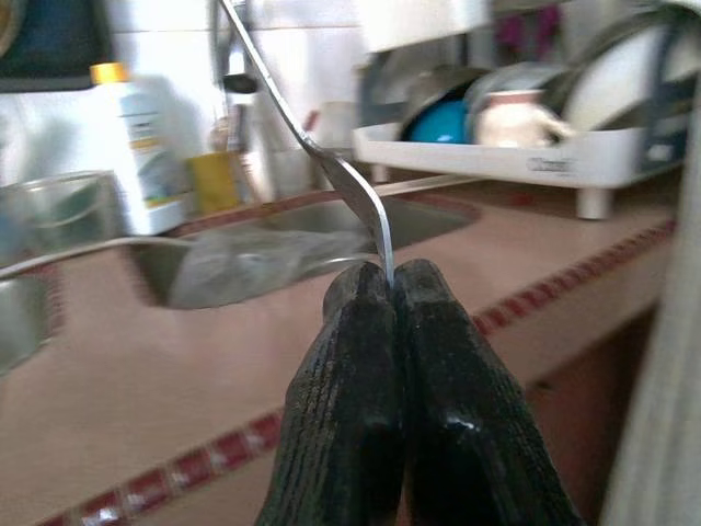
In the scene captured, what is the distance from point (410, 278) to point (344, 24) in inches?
31.55

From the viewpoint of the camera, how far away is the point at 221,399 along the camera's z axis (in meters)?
0.25

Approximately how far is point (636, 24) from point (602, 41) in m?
0.04

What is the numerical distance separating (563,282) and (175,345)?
0.968 ft

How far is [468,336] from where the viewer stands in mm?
69

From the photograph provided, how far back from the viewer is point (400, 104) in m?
0.81

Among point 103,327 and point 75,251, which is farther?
point 75,251

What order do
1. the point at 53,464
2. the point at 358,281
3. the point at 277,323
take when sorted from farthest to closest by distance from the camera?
1. the point at 277,323
2. the point at 53,464
3. the point at 358,281

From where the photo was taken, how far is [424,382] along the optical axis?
0.06m

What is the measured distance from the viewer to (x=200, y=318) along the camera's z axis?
0.35 m

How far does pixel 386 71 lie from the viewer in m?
0.78

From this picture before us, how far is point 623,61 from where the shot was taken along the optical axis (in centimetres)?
43.9

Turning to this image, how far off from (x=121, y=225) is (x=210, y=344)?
0.35 metres

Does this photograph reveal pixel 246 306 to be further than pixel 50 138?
No

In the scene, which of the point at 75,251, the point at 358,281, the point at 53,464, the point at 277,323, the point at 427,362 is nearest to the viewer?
the point at 427,362

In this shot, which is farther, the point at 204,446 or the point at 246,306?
the point at 246,306

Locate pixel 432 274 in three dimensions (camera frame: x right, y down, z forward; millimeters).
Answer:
(17, 4, 94)

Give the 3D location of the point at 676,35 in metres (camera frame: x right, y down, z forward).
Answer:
(0.305, -0.207, 0.413)

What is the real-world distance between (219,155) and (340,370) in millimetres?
679

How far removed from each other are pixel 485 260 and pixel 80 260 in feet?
1.55

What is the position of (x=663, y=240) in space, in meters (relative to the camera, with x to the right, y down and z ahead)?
(0.287, -0.015, 0.403)

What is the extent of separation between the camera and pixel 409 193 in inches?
26.64

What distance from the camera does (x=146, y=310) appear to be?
1.216ft
